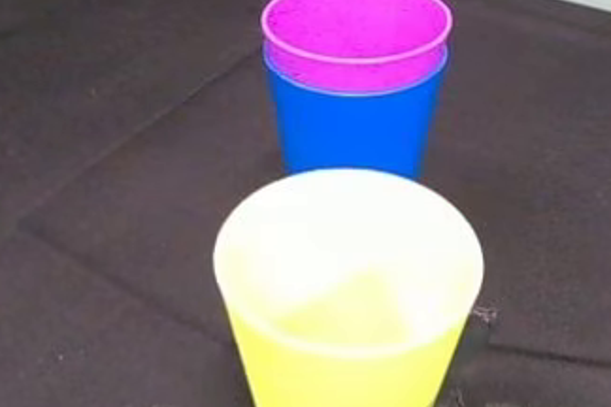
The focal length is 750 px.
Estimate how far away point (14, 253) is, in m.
0.300
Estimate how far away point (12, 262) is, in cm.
29.6
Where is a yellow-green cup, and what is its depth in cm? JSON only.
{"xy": [346, 268], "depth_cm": 21.5}
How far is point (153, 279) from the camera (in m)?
0.287
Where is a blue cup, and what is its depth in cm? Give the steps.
Pixel: (376, 130)
Edge pixels: (276, 118), (433, 116)
Size in pixels = √((433 − 276)² + (118 − 116)²) = 157 px
True size ≈ 5.4 cm
Distance = focal length × true size ÷ size in pixels = 750 × 5.4 ÷ 157 = 25.8 cm
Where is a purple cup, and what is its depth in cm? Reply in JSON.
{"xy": [355, 32], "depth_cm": 28.3}
